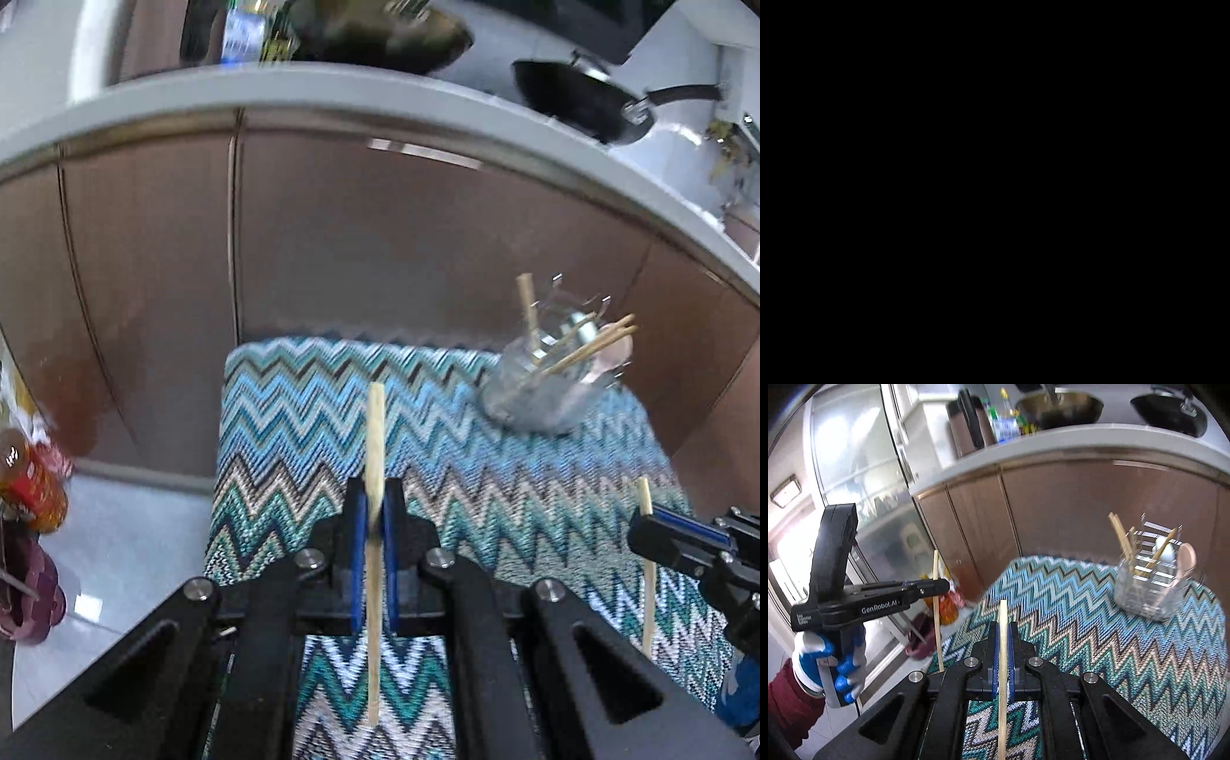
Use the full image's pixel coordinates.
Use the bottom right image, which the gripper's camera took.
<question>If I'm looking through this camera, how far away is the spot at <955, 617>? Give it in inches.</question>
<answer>42.9 inches</answer>
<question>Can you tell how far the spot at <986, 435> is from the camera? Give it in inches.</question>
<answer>17.4 inches</answer>
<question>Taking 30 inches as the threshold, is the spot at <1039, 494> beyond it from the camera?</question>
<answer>no</answer>
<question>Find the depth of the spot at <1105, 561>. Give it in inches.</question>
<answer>16.2 inches</answer>
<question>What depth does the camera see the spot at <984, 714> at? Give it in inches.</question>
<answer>8.5 inches</answer>
